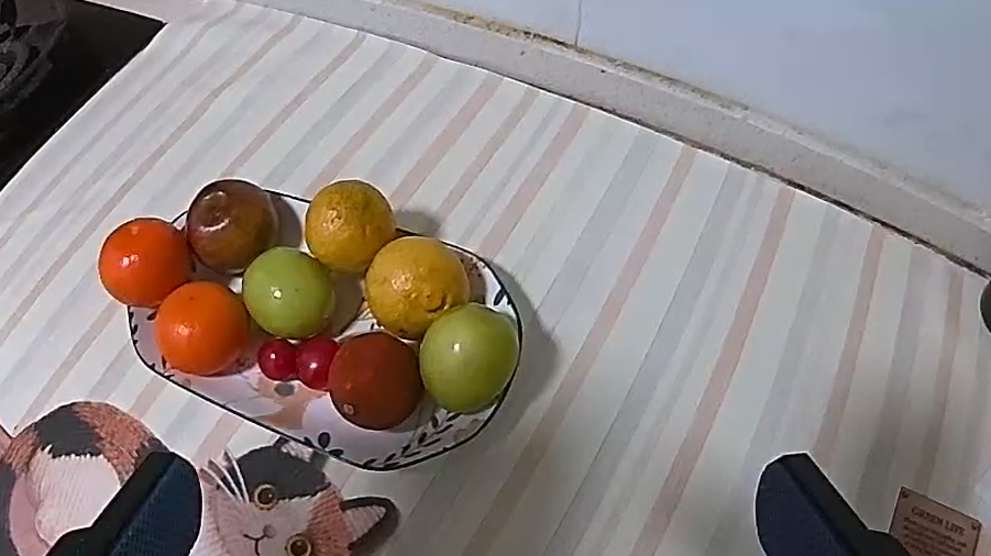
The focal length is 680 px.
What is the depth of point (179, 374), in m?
0.408
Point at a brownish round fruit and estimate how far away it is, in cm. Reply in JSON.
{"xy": [373, 379], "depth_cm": 36.7}
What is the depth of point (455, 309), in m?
0.378
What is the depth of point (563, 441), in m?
0.401
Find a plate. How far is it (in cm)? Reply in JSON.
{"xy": [288, 409], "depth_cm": 40.5}
